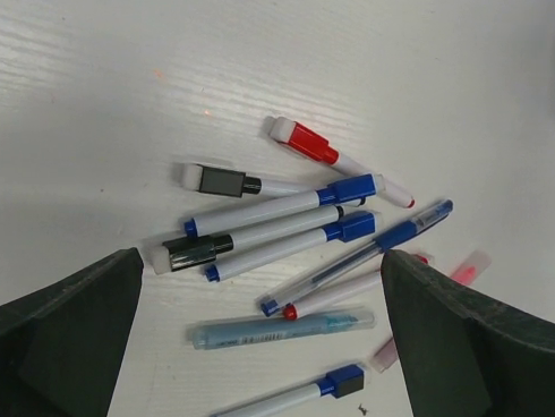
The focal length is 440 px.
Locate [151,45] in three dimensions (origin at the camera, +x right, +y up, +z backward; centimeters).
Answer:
(-5.6, 7.3, -19.7)

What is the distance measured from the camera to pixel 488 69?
0.982 feet

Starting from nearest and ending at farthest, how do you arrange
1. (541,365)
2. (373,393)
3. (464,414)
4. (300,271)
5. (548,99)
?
(541,365), (464,414), (300,271), (373,393), (548,99)

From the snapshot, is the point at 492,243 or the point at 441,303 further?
the point at 492,243

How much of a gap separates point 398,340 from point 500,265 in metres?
0.26

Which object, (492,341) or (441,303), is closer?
(492,341)

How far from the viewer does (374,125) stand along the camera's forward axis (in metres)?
0.26

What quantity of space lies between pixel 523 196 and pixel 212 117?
0.26m

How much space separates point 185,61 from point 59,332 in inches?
5.73

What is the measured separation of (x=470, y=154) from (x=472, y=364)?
25.4 centimetres

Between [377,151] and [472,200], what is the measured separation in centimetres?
9.9

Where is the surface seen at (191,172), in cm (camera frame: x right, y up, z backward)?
(-4.1, 1.7, -21.1)

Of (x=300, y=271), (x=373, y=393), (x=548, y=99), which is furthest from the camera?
(x=548, y=99)

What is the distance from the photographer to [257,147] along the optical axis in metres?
0.23

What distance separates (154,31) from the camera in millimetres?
197

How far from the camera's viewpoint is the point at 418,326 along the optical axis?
116mm

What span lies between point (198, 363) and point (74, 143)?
0.13m

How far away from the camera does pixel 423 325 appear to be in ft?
0.36

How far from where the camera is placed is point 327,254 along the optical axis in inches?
10.52

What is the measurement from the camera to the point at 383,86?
261mm

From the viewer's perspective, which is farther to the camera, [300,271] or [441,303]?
[300,271]

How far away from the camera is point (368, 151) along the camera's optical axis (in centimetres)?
26.6

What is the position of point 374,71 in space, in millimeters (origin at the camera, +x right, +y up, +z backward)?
(56, 79, -256)
